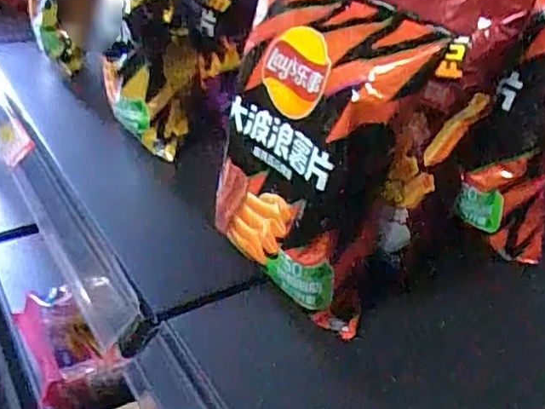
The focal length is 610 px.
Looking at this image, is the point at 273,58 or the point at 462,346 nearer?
the point at 273,58

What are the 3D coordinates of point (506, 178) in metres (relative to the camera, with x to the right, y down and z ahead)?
(0.176, -0.020, 0.448)

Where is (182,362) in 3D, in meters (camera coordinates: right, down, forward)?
(-0.060, 0.106, 0.409)

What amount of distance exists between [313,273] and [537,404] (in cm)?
20.3

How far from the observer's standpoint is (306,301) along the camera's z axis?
0.404 meters

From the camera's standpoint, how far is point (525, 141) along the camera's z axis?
434mm

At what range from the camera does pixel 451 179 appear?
441 millimetres

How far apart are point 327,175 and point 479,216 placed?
0.162 meters

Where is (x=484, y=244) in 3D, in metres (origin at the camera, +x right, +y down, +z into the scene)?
(0.167, 0.032, 0.465)

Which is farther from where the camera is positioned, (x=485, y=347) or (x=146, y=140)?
(x=146, y=140)

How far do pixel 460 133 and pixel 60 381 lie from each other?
0.553m

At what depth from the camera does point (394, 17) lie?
1.118 ft

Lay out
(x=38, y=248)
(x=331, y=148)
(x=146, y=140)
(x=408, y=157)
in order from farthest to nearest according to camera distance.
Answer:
(x=38, y=248)
(x=146, y=140)
(x=408, y=157)
(x=331, y=148)

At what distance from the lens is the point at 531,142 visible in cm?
43.4

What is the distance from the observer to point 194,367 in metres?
0.410

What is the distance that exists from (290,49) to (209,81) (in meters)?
0.304

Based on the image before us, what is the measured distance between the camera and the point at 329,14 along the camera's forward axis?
376 mm

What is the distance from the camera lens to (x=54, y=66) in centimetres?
83.9

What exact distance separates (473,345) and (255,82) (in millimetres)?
253

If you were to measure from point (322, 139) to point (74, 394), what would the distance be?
1.752 ft

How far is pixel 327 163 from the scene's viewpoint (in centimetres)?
36.2

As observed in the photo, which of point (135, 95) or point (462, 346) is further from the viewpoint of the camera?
point (135, 95)

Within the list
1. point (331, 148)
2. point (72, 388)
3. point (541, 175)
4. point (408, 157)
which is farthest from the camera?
point (72, 388)
